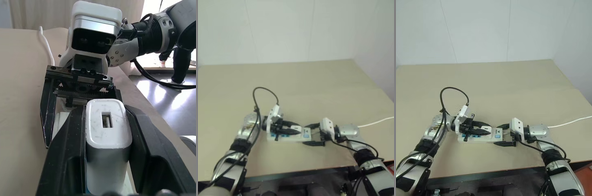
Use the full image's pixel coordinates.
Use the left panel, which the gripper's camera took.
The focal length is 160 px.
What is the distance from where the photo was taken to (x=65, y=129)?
0.07 metres

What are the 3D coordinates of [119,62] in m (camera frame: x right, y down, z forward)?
(0.039, -0.065, 0.298)

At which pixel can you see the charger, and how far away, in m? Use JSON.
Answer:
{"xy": [107, 135], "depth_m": 0.078}

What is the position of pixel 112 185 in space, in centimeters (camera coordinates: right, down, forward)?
(0.8, 4.8, 8.9)

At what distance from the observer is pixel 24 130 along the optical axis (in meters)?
0.19

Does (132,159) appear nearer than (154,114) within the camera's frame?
Yes

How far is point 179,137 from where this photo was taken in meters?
0.21

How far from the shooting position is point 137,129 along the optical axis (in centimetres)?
7.4

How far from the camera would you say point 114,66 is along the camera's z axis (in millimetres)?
302

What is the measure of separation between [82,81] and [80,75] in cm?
1.1

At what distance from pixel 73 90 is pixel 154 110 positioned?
13.5 centimetres

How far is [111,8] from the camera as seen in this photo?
0.484ft

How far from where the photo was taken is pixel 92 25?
0.469 feet

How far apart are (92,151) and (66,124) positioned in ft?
0.06

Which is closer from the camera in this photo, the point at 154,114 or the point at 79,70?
the point at 79,70

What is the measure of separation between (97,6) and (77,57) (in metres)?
0.06

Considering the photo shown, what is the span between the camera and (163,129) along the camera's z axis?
0.22m

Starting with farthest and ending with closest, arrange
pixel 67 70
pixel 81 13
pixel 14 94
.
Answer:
pixel 14 94
pixel 67 70
pixel 81 13
